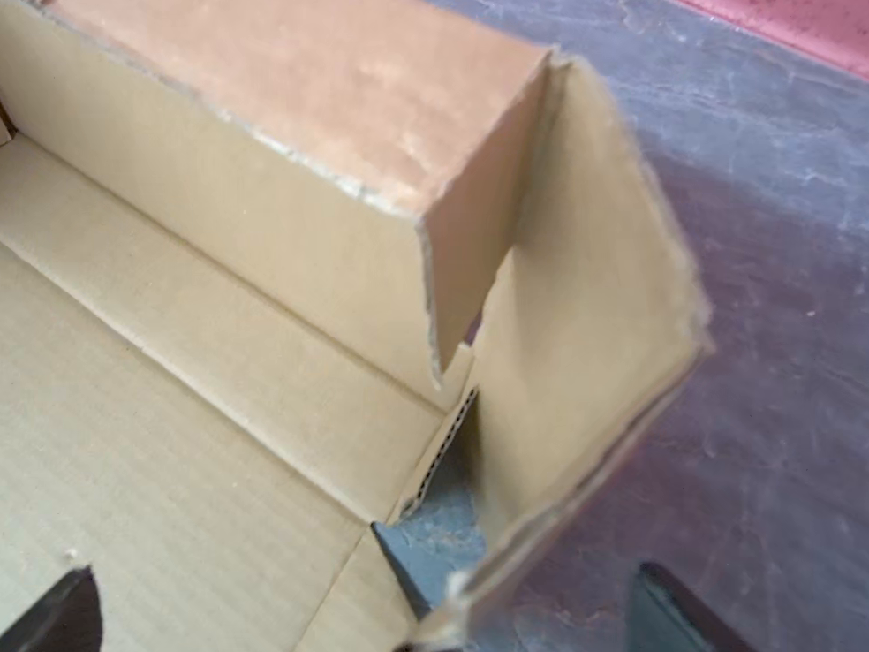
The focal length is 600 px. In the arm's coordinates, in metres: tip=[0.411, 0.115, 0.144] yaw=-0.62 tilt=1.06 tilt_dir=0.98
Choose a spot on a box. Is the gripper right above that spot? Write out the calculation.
Box: pixel (130, 360)
Going straight down, the gripper lands at: (366, 651)
Error right in the picture ≈ -0.100 m
Error up in the picture ≈ 0.103 m
Picture right, in the arm's axes = (cos(yaw), sin(yaw)) = (cos(-0.62), sin(-0.62)) = (0.814, -0.581)
Picture up, in the arm's axes = (-sin(yaw), cos(yaw)) = (0.581, 0.814)
Move = error right × picture right + error up × picture up = -0.100 × (0.814, -0.581) + 0.103 × (0.581, 0.814) = (-0.022, 0.142) m
Target = tip + move = (0.411, 0.115) + (-0.022, 0.142) = (0.389, 0.257) m
Distance to move = √((-0.022)² + 0.142²) = 0.144 m
Lined up (within 0.02 m)? 0.144 ≥ 0.02, so no
